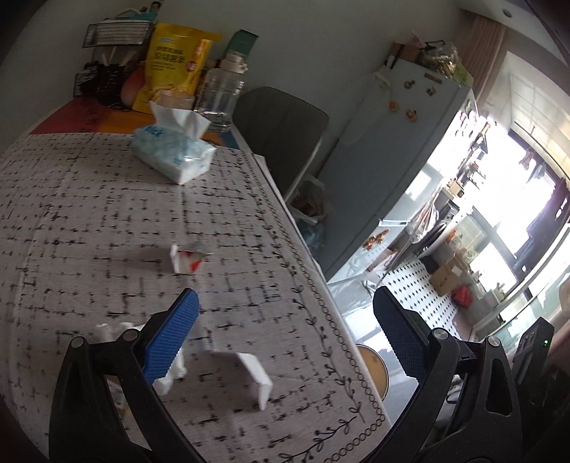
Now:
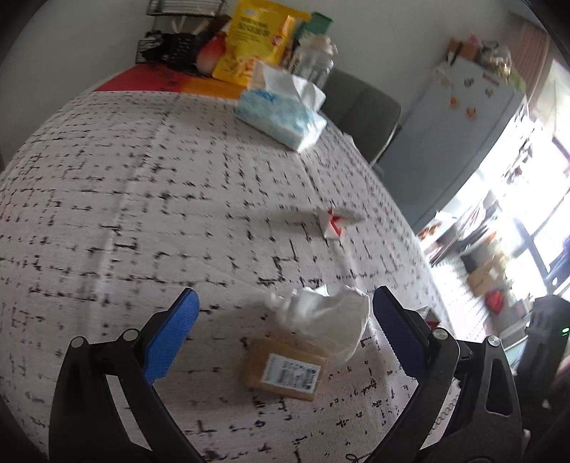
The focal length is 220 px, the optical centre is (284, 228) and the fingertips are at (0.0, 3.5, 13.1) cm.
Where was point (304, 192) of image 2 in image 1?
[171, 228]
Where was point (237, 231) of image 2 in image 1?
[98, 271]
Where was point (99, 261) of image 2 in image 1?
[15, 294]
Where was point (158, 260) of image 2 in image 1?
[46, 294]
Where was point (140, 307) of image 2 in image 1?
[35, 328]
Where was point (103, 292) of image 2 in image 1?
[17, 317]
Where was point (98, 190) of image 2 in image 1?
[17, 238]
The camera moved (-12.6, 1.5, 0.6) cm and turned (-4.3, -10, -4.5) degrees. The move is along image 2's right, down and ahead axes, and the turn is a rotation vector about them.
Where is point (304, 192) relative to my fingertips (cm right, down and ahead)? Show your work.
Match in image 1: (171, 228)
Lens distortion: too large to triangulate
Estimated depth ≈ 27.6 cm
Right of the camera = (x - centre x) · depth / focal length = (304 - 284) · 27.6 / 220 = 2.5 cm
Down from the camera = (y - centre y) · depth / focal length = (192 - 228) · 27.6 / 220 = -4.5 cm
From the fingertips = (right, down, depth) - fingertips = (2.5, -4.5, 27.6) - (0.0, 3.5, 13.1) = (2.5, -8.0, 14.5) cm
Is that point where the fingertips would close? no
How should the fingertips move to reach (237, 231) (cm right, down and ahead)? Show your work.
Match in image 1: (98, 271)
Lens distortion: too large to triangulate
Estimated depth ≈ 19.7 cm
Right of the camera = (x - centre x) · depth / focal length = (237 - 284) · 19.7 / 220 = -4.2 cm
Down from the camera = (y - centre y) · depth / focal length = (231 - 228) · 19.7 / 220 = 0.3 cm
From the fingertips = (right, down, depth) - fingertips = (-4.2, 0.3, 19.7) - (0.0, 3.5, 13.1) = (-4.2, -3.2, 6.6) cm
Is that point where the fingertips would close? no
